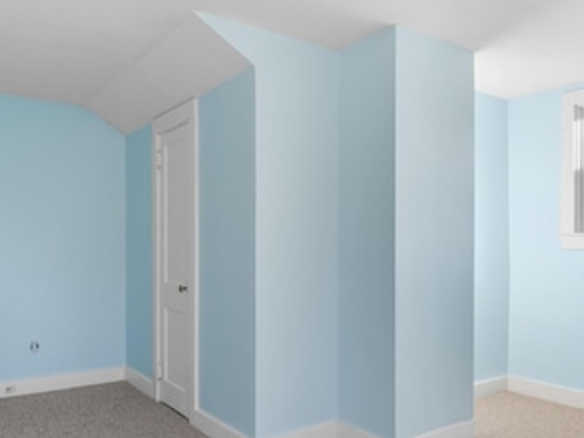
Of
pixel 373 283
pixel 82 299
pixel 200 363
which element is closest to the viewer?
pixel 373 283

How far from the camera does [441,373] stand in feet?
10.5

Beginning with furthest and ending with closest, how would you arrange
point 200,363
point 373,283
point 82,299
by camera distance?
point 82,299 > point 200,363 > point 373,283

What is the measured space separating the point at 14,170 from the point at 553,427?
14.7 feet

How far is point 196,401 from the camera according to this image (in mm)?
3840

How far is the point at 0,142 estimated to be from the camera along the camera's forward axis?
4883 millimetres

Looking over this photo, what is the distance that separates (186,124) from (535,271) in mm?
2798

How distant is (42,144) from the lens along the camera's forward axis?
16.5 feet

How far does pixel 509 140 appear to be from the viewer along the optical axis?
442cm

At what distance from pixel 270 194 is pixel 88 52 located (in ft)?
4.95

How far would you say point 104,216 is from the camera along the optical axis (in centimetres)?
527

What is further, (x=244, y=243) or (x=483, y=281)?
(x=483, y=281)

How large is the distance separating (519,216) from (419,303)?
170 cm

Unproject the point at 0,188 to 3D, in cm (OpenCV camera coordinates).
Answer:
(-224, -23, 488)

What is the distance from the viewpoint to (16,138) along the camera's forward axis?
4.93m

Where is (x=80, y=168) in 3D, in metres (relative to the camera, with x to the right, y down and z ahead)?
(-1.74, -0.42, 5.17)

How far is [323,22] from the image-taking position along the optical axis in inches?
122

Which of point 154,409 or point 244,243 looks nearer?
point 244,243

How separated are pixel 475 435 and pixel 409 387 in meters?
0.68

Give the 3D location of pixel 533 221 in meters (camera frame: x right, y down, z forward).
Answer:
(1.88, 0.03, 4.22)

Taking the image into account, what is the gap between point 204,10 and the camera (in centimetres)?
307

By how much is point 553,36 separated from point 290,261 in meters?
1.97

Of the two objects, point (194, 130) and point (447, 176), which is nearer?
point (447, 176)
